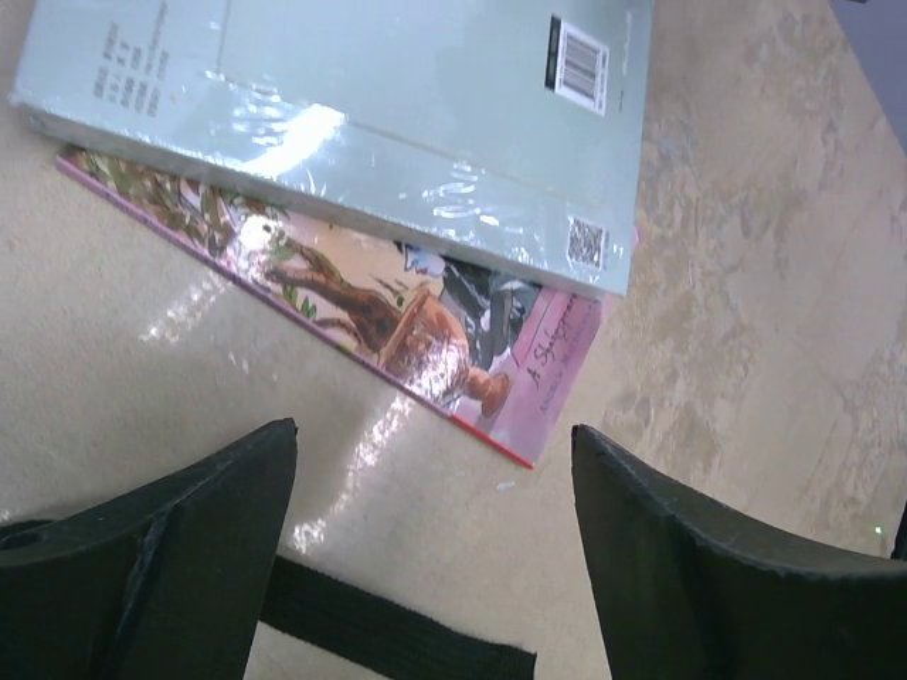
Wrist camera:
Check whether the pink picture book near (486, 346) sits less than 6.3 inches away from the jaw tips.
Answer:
Yes
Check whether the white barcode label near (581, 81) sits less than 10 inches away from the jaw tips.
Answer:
Yes
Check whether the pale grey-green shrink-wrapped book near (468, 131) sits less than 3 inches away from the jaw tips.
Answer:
No
